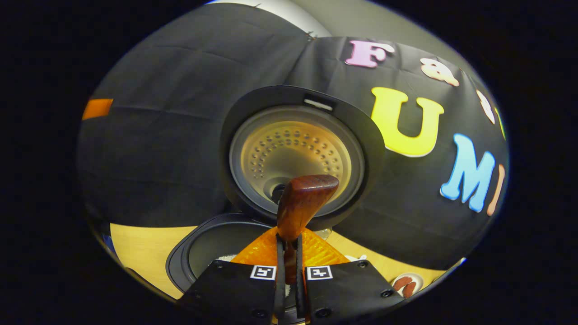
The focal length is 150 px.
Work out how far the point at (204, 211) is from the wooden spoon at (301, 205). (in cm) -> about 89.9 cm
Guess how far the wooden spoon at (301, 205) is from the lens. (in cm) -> about 8.4 cm
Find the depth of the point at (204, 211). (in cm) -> about 74.2 cm
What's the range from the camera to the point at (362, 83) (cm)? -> about 57.8 cm
